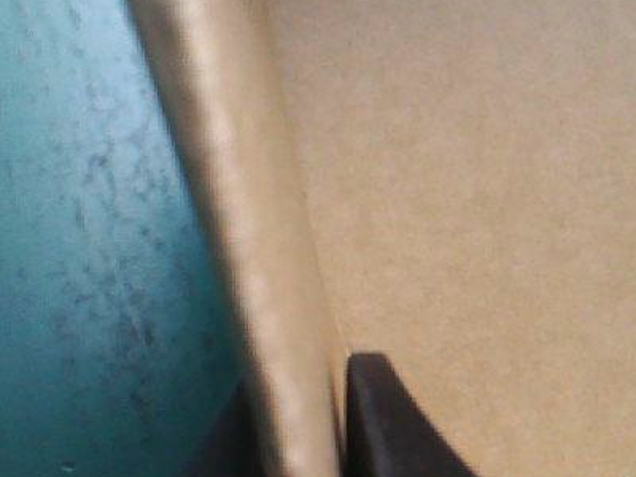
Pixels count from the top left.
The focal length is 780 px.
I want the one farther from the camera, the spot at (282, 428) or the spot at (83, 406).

The spot at (83, 406)

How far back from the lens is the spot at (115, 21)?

266 millimeters

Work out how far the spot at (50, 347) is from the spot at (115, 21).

111 millimeters

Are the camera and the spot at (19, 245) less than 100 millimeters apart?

No

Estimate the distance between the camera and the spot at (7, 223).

248 millimeters

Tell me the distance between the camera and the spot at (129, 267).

252 millimeters

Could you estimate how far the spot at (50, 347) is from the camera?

243 millimeters

